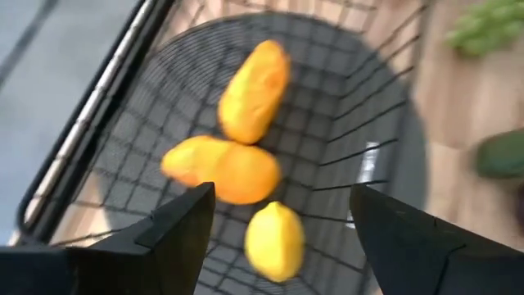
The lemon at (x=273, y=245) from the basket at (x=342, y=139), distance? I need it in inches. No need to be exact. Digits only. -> 6
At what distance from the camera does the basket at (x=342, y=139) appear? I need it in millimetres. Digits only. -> 300
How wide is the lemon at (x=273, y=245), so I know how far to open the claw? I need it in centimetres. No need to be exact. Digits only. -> 6
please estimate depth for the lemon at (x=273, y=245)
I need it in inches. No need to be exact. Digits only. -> 9
